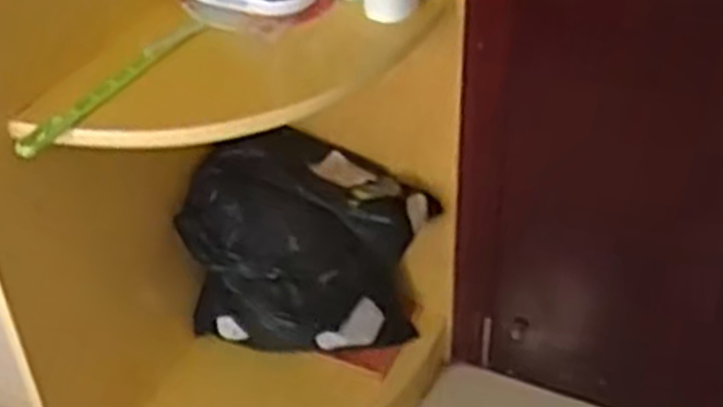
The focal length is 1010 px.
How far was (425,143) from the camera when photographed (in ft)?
5.17

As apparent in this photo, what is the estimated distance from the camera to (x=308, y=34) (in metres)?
1.36

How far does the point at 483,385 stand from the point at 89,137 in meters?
0.85

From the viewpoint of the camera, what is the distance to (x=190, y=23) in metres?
1.31

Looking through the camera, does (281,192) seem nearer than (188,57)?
No

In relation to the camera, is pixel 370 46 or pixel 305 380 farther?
pixel 305 380

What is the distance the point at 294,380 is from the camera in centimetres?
172.5

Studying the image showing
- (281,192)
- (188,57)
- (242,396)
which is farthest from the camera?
(242,396)

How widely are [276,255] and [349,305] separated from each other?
0.560ft

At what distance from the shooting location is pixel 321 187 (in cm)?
154.9

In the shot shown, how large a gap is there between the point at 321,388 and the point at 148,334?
30.9 centimetres

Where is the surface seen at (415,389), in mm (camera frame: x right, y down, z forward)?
(94, 324, 1748)

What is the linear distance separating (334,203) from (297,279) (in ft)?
0.49

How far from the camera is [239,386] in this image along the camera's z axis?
1717mm

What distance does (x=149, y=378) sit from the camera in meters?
1.68

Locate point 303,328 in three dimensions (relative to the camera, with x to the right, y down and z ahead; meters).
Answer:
(-0.096, 0.208, 1.674)

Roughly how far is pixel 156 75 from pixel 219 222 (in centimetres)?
28.9

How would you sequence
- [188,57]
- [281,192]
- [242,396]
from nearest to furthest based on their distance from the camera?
[188,57], [281,192], [242,396]

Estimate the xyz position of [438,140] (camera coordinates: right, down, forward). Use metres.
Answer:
(0.119, -0.098, 1.567)

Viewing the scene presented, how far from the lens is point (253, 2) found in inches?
53.49

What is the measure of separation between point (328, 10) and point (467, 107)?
304 mm

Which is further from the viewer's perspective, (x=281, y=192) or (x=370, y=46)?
(x=281, y=192)

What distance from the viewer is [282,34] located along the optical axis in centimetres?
135.8
